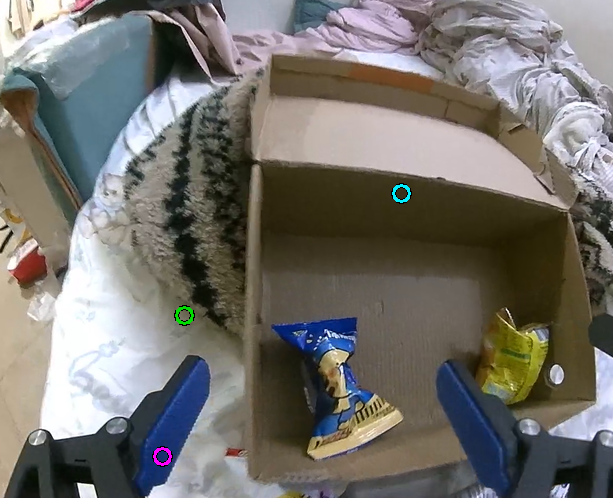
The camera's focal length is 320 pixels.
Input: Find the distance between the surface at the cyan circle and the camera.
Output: 22 cm
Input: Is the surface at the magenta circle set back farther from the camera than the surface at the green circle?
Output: nope
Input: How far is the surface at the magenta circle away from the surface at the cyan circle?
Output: 21 cm
